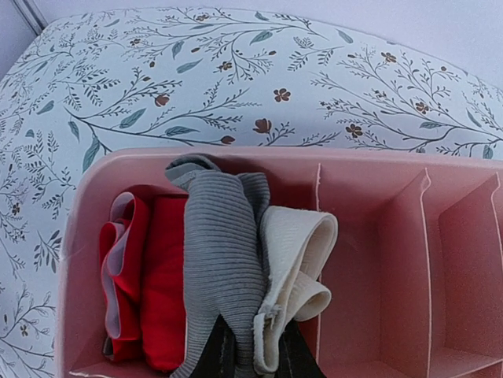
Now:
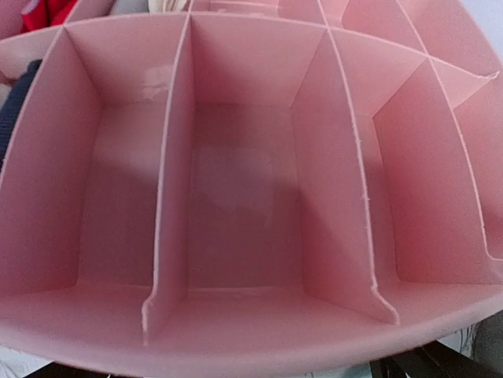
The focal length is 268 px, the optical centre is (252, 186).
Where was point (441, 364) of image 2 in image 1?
on the gripper
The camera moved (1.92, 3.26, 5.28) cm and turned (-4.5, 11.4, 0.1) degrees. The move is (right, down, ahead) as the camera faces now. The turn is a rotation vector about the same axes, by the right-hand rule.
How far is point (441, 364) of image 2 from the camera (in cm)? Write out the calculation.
In image 1: it moves with the camera, so can't triangulate
Estimated depth: about 4.8 cm
